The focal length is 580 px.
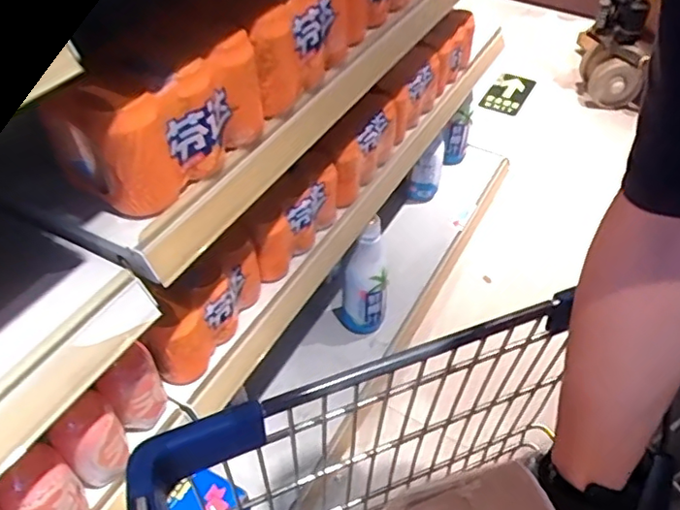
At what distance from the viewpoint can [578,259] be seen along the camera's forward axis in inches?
77.99

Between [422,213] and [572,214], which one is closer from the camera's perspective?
[422,213]

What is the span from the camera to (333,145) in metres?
0.85

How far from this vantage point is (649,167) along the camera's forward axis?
0.31m

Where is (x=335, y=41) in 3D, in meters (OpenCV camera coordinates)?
(-0.006, -0.260, 0.711)

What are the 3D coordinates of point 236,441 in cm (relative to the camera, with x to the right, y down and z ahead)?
(-6.4, 11.5, 36.1)

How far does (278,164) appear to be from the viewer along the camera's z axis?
0.66 meters

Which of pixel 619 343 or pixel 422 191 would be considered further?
pixel 422 191

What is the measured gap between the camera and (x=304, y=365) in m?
1.20

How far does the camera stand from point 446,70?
119.1cm

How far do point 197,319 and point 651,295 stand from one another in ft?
1.65

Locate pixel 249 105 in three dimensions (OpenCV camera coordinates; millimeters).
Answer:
(-94, -156, 609)

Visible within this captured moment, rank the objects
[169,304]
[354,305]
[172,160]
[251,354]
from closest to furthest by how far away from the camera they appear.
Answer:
[172,160] → [169,304] → [251,354] → [354,305]

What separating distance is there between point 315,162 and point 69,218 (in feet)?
1.17

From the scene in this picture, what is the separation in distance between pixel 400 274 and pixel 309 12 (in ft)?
2.81

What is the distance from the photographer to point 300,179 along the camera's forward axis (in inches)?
31.76

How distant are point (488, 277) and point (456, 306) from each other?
14.2 centimetres

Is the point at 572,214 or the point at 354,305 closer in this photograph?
the point at 354,305

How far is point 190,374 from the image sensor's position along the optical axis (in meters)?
0.74

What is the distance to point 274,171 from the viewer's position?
64.9 cm

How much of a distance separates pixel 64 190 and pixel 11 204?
0.05 metres

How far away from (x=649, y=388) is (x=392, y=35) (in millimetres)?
640

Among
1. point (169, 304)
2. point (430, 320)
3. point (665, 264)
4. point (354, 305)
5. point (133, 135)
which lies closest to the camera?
point (665, 264)
